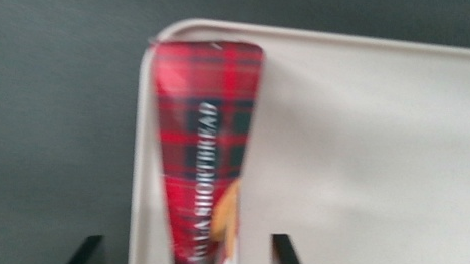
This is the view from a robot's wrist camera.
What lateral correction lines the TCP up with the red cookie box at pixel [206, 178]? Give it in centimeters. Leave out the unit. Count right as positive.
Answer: 0.9
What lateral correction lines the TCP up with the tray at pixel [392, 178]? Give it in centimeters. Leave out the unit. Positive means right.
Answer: 13.5
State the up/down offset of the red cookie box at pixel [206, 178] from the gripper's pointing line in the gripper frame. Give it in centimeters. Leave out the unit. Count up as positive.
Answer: 3.6
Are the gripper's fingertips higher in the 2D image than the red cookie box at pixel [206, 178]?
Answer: no
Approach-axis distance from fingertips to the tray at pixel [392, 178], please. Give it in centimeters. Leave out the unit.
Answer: 10.3
